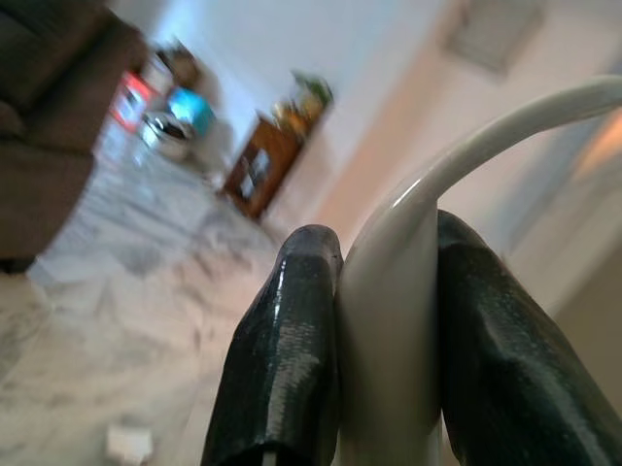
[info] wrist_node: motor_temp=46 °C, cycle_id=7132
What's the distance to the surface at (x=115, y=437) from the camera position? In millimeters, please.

912 millimetres.

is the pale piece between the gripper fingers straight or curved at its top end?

it's curved, bending over to the right at the top.

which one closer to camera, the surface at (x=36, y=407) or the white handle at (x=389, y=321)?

The white handle at (x=389, y=321).

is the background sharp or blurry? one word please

blurry

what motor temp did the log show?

the log showed a motor temp of 46 °C.

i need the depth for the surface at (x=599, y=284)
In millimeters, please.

871 millimetres.

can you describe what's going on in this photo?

two dark gripper fingers are up close with a pale, curved handle-like piece between them. behind that is a tilted, blurry room with a shiny marble-look floor, a dark brown sofa and a small wooden cabinet. some colourful items sit near the wall, including something red and something bright blue.

